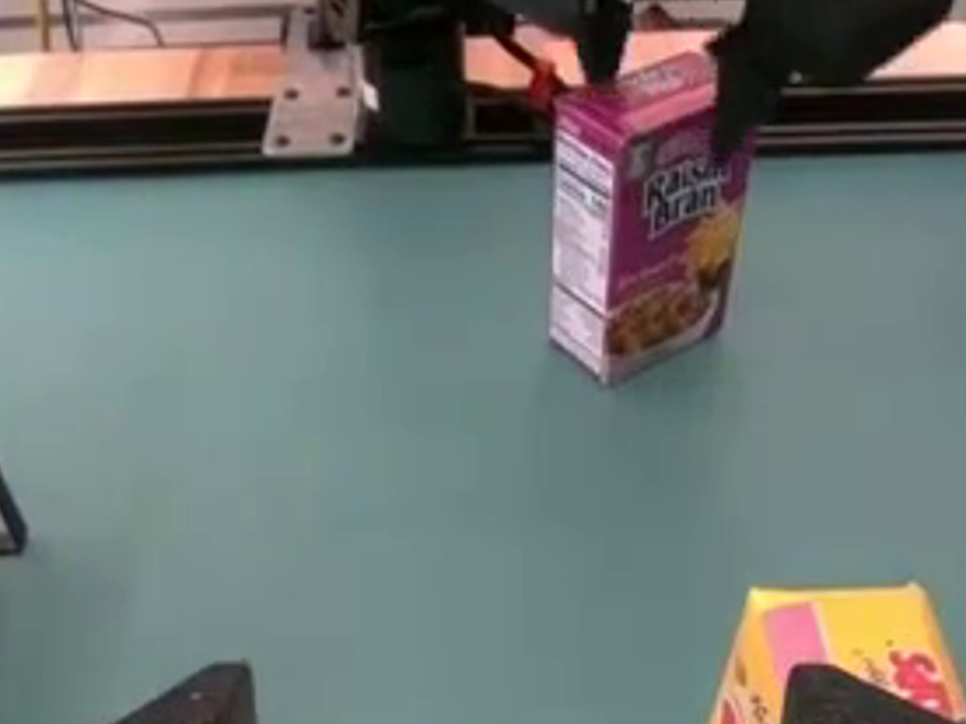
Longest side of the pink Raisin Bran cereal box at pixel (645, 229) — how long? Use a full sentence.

A ruler laid along the pink Raisin Bran cereal box at pixel (645, 229) would read about 127 mm.

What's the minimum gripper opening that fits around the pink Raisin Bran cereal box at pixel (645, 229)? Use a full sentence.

The pink Raisin Bran cereal box at pixel (645, 229) measures 81 mm across.

